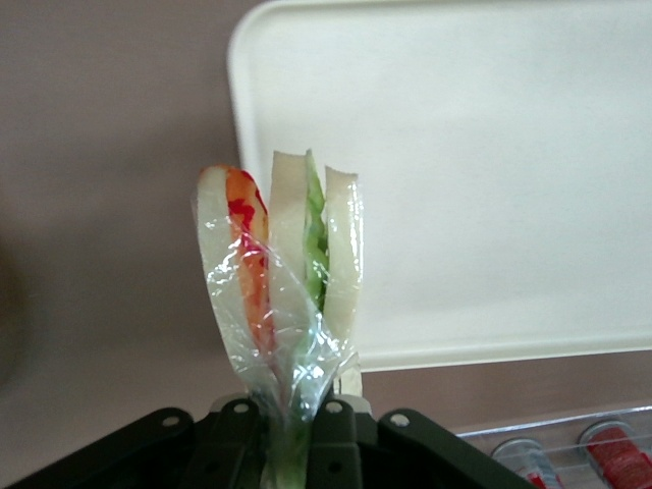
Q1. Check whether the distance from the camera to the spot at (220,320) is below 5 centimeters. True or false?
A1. false

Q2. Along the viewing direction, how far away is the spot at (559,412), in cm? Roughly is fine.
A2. ~38 centimeters

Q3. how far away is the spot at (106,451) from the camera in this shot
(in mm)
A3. ~96 millimeters

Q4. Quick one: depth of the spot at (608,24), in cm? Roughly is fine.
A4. ~24 centimeters

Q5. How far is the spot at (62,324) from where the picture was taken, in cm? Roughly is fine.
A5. ~31 centimeters

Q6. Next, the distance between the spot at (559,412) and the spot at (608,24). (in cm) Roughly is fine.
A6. ~33 centimeters

